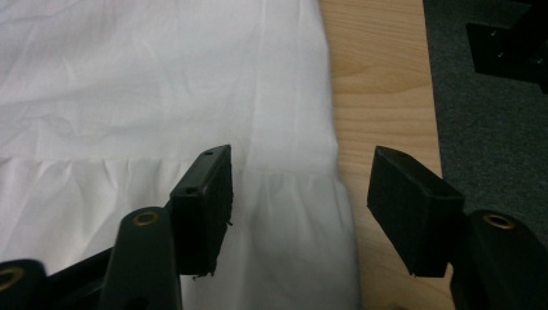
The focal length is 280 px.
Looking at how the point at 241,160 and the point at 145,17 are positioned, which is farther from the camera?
the point at 145,17

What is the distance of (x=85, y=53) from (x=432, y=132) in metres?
0.223

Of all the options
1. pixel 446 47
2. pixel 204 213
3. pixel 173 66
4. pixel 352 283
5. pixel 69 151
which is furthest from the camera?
pixel 446 47

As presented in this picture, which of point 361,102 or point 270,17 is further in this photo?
point 270,17

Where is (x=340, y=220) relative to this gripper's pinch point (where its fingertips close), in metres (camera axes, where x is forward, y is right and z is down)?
(0.015, 0.022, 0.023)

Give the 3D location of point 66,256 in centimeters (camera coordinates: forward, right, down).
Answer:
(11.8, -8.7, 4.3)

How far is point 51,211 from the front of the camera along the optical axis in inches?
4.98

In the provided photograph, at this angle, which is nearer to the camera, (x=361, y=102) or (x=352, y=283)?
(x=352, y=283)

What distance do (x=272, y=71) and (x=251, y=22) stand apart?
2.08 inches

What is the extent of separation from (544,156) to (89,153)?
1.183 m

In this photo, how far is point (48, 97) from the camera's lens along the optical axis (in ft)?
0.543

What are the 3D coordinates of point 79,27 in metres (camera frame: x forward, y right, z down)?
(0.197, -0.137, -0.090)

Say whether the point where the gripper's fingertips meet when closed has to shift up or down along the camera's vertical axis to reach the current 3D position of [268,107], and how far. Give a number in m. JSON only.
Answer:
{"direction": "up", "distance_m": 0.034}

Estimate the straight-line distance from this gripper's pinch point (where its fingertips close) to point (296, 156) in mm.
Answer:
33

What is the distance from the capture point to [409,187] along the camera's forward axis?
0.249ft

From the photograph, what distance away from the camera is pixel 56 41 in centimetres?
19.0

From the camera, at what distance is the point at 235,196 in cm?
12.8

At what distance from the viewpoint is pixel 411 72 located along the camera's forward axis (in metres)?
0.183

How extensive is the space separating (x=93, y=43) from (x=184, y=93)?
0.082 m

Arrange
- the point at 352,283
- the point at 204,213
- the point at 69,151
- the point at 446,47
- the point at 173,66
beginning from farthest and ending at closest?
the point at 446,47 > the point at 173,66 > the point at 69,151 > the point at 352,283 > the point at 204,213

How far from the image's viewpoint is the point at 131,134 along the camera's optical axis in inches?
6.00

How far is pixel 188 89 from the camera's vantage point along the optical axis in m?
0.171

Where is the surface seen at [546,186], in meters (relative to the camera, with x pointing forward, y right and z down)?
(0.817, 0.796, 0.094)

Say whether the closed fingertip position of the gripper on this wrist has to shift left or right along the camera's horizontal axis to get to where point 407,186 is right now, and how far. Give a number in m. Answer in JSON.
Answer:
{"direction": "right", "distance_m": 0.028}

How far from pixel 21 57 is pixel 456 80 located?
120.3 cm

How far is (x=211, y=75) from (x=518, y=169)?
3.380 ft

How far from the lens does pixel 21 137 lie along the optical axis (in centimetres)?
15.1
